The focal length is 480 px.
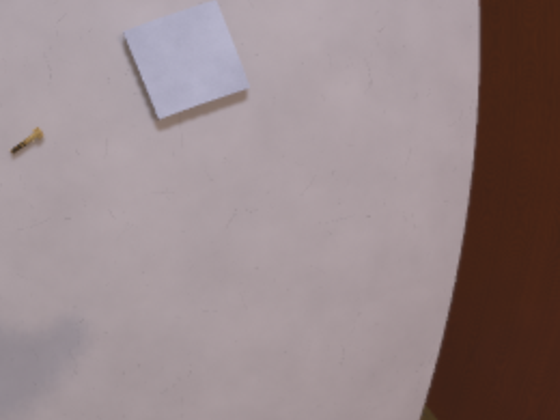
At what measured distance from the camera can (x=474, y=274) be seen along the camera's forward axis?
0.630 m

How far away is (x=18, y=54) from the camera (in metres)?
0.265

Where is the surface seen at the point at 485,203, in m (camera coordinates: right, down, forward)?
(0.279, -0.021, 0.614)

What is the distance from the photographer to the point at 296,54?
31.2cm

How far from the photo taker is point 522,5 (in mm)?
515

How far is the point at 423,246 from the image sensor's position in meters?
0.366

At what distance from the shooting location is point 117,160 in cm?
29.6

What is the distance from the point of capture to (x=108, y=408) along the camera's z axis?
0.329 metres

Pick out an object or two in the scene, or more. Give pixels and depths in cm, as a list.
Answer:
- tile (186, 59): 28.5 cm

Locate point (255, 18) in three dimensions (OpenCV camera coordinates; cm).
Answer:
(-1.0, -12.7, 30.0)

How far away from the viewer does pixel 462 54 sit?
1.121 ft
